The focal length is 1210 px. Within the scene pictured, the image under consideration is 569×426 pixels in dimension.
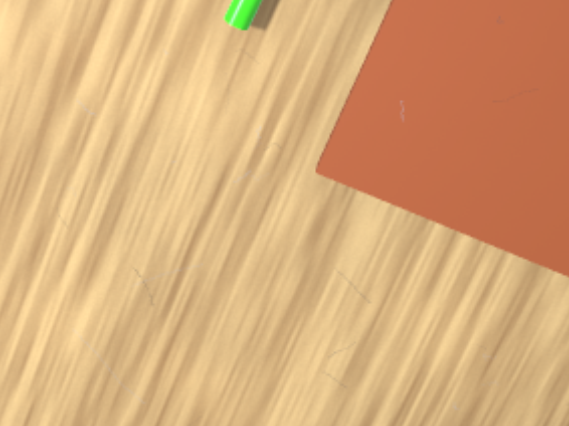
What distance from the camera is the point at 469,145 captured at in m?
0.293

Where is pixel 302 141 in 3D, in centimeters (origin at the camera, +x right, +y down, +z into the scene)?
(0.5, -1.8, 30.2)

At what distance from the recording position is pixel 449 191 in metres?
0.298

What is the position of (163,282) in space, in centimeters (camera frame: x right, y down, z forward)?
(-3.1, 1.8, 32.1)

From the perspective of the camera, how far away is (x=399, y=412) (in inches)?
13.01

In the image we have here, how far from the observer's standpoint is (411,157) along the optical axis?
0.295 m

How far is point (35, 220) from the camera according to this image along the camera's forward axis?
31.6 centimetres

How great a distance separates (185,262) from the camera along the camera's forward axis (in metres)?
0.318

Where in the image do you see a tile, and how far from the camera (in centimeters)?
(531, 83), 28.5 centimeters

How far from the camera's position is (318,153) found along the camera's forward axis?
30.3 cm

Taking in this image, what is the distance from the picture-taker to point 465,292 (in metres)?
0.314
